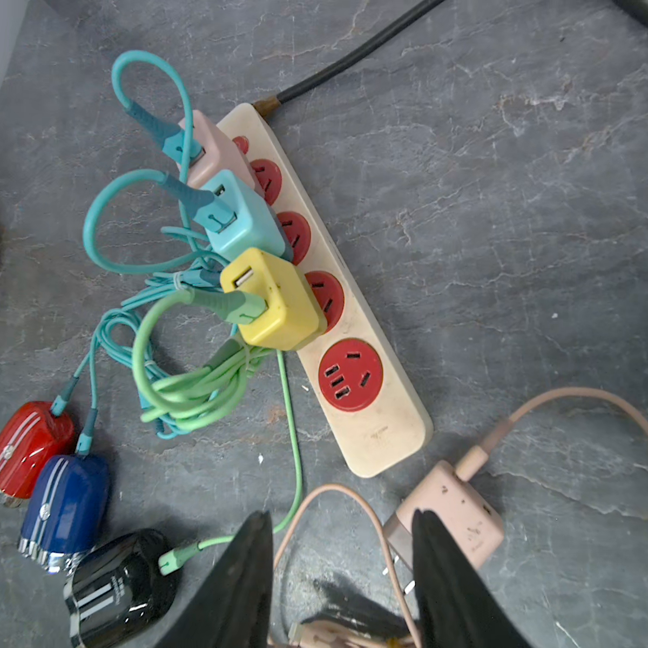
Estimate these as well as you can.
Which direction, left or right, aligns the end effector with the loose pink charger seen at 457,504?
right

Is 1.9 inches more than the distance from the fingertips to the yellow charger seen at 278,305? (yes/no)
No.

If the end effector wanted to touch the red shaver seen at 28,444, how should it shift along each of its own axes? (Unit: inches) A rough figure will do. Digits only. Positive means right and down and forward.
[-9, 4, 6]

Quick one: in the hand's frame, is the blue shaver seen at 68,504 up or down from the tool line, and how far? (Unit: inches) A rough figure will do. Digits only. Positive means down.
5

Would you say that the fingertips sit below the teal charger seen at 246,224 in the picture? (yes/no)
Yes.

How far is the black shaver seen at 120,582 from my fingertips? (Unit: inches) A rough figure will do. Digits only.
8

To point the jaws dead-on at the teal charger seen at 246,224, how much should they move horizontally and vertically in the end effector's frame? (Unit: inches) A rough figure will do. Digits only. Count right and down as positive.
[-2, -2]

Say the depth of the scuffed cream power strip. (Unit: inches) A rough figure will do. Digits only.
7

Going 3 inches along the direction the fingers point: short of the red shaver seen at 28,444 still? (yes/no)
Yes.

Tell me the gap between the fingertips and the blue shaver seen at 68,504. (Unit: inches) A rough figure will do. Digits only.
10

